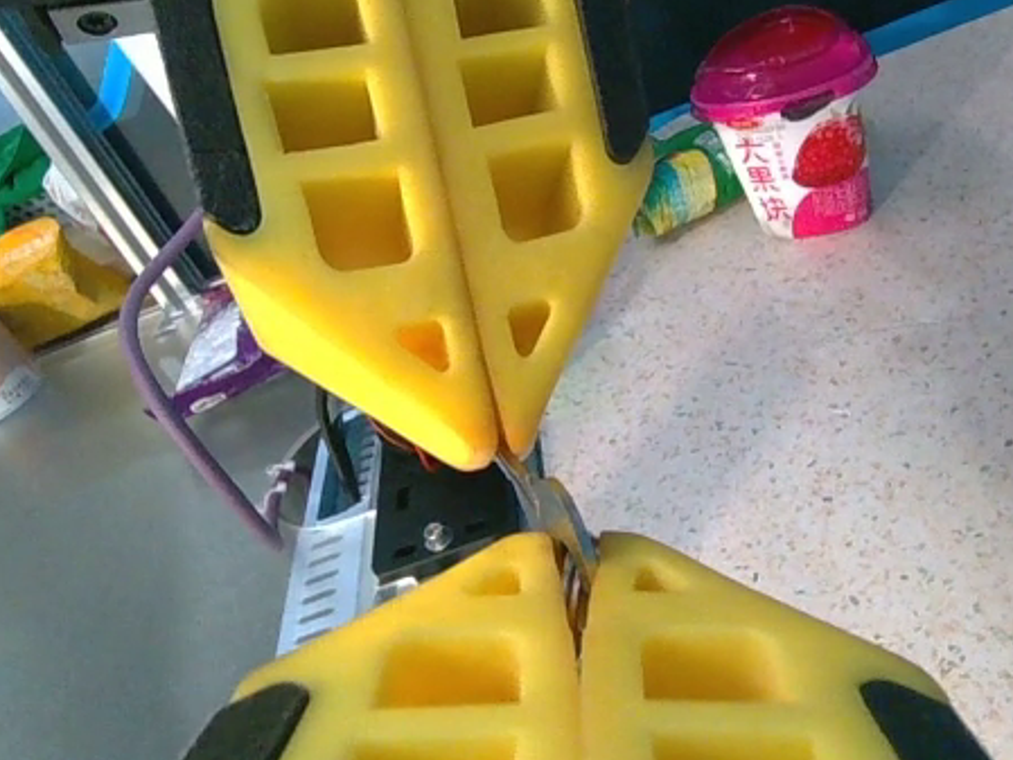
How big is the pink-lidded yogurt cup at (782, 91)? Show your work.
Actual size ≈ 12.7 cm
Edges: (776, 235), (787, 7)
Size in pixels = sqrt((787 - 776)^2 + (235 - 7)^2) = 228 px
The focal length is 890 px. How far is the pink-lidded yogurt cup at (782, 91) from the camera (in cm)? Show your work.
Depth = focal length * actual size / size in pixels = 890 * 12.7 / 228 = 49.6 cm
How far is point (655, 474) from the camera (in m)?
0.403
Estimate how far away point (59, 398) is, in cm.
69.8
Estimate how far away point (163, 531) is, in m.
0.505
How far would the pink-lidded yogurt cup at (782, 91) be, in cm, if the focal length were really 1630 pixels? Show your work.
Depth = focal length * actual size / size in pixels = 1630 * 12.7 / 228 = 90.8 cm
